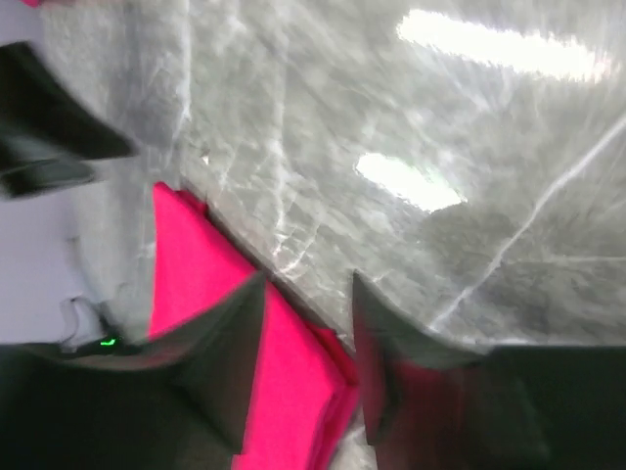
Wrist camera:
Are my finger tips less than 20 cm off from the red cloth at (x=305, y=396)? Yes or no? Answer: Yes
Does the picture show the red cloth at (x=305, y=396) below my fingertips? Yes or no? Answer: Yes
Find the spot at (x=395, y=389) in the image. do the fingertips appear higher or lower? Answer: Higher
